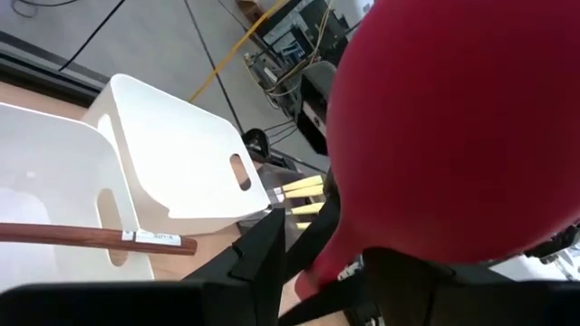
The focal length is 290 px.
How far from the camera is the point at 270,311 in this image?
7.4 cm

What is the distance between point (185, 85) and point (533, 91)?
8.957ft

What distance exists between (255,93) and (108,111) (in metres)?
3.847

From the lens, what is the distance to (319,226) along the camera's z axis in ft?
0.449

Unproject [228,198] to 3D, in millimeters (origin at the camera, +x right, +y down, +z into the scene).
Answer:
(-90, 47, 413)

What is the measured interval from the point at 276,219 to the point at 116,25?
258.5cm

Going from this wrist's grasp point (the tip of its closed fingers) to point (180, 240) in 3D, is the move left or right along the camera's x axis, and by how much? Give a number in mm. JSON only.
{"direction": "left", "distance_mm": 86}

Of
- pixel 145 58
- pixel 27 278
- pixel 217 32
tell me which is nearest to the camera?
pixel 27 278

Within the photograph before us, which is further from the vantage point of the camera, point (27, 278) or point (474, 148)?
point (27, 278)

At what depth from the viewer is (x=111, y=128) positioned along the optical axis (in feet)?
0.786

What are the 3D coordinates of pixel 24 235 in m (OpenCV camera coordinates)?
(-0.144, 0.038, 0.156)

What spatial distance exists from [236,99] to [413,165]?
3.377 m

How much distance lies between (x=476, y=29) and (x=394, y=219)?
0.127ft

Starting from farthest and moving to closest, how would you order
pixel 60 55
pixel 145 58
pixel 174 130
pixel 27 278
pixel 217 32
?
1. pixel 217 32
2. pixel 145 58
3. pixel 60 55
4. pixel 174 130
5. pixel 27 278

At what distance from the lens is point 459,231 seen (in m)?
0.055

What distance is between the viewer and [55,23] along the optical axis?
1.595m

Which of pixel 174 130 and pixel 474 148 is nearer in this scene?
pixel 474 148

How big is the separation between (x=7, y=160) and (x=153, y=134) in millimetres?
167

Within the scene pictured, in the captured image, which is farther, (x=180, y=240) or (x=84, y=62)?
(x=84, y=62)

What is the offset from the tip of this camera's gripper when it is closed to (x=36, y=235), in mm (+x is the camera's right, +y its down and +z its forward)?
(-150, 19, 49)

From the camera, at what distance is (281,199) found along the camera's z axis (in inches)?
20.53

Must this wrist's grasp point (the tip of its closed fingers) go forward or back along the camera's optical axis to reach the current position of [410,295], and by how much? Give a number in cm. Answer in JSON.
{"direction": "back", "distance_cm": 4.2}

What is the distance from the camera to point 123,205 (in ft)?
0.660

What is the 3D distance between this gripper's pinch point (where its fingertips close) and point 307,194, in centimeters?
45.5

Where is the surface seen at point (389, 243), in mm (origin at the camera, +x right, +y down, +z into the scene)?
(24, 19, 71)

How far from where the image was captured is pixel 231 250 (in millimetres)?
72

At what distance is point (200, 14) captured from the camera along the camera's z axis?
12.584ft
